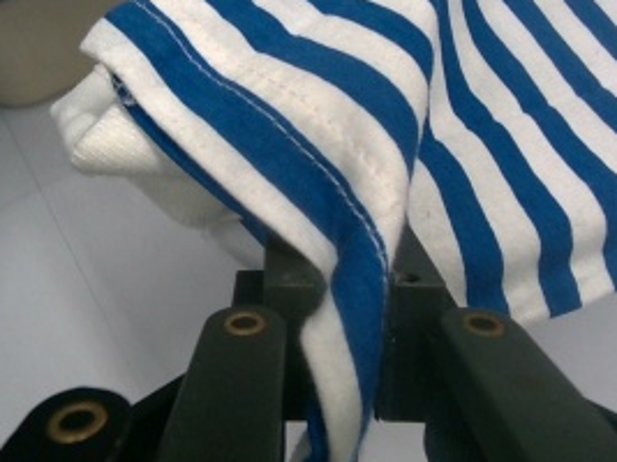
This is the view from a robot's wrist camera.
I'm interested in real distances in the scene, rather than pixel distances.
The distance separating the spot at [608, 211] and the spot at [474, 322] is roughly 62 millimeters.
Relative to the camera, the spot at [308, 250] sits at a depth of 86 millimeters.
Comparing the spot at [608, 211] and the spot at [474, 322], the smaller distance from the camera belongs to the spot at [474, 322].
The z-distance from the camera to the spot at [8, 315] is 233 millimeters.
